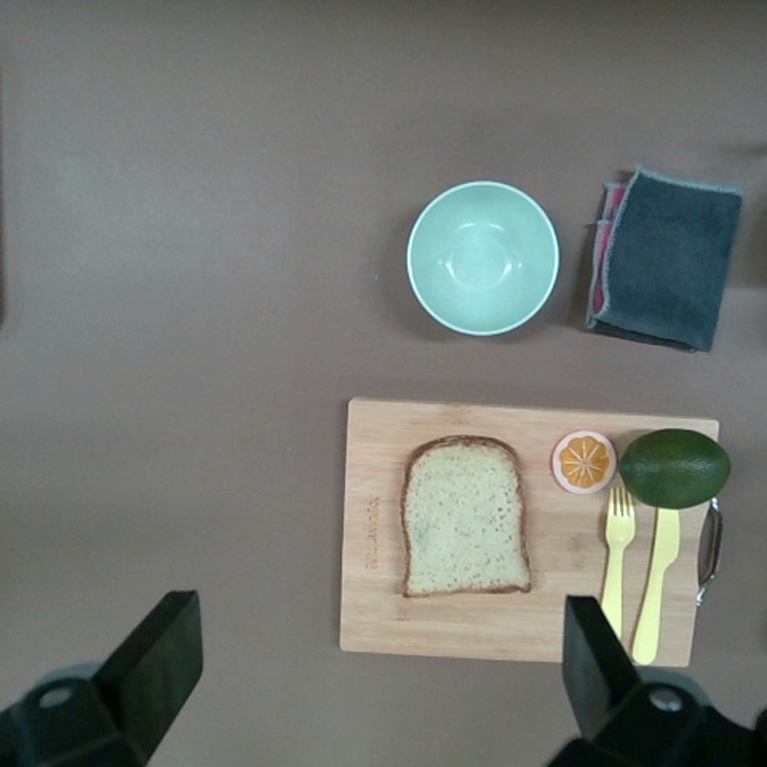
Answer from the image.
In this shot, the vertical image direction of the wooden cutting board near x=500, y=627 with respect to the bread near x=462, y=499 is down.
Horizontal side of the fingertips where the bread near x=462, y=499 appears: right
the on-screen vertical direction for getting the wooden cutting board near x=500, y=627 to the blue bowl near x=483, y=254 is up
Best lateral move for the gripper to clear the wooden cutting board near x=500, y=627: left.
The correct sideways move for the gripper to avoid the blue bowl near x=483, y=254 is to the left.
